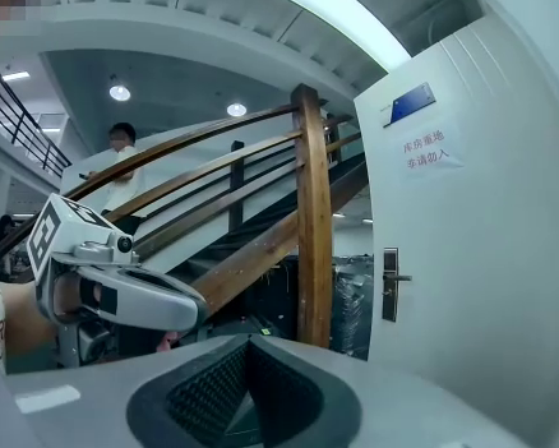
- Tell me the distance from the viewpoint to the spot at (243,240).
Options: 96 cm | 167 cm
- 167 cm
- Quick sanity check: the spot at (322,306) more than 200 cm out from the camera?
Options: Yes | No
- No
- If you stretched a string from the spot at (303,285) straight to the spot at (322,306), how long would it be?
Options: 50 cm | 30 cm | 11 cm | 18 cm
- 18 cm
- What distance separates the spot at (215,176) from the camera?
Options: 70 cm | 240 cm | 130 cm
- 240 cm
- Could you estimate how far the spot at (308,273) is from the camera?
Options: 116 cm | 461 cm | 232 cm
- 116 cm
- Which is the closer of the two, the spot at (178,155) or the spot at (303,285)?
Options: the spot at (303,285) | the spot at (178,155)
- the spot at (303,285)
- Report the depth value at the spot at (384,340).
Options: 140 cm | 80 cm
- 80 cm
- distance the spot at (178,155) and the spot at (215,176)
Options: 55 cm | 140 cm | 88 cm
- 55 cm
